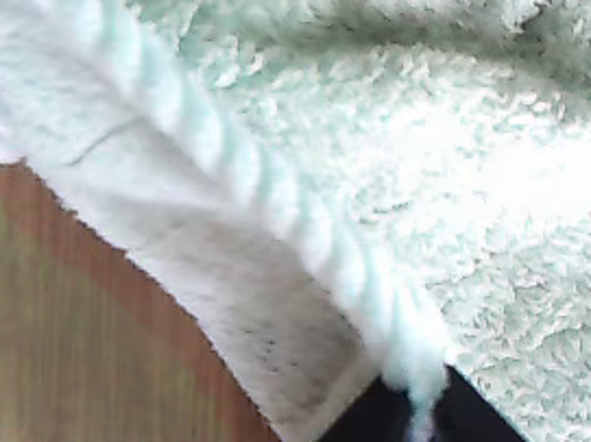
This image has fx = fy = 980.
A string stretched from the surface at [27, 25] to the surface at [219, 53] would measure 49 mm.
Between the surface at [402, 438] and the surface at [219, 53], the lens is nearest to the surface at [402, 438].
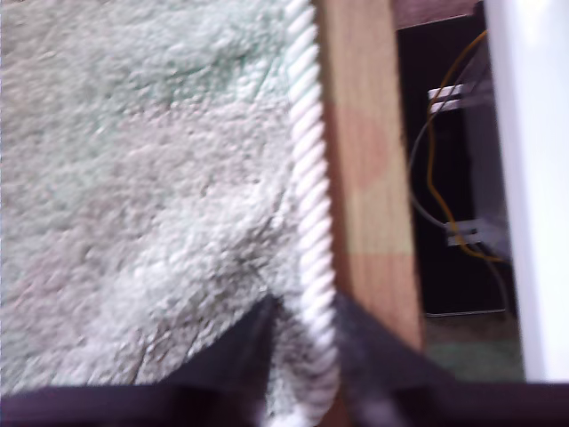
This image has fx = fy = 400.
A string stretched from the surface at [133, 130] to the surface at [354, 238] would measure 80 mm.
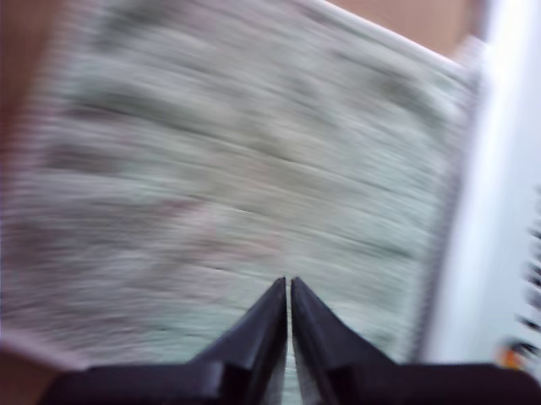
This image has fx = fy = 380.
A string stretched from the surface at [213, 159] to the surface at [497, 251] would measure 228 mm.
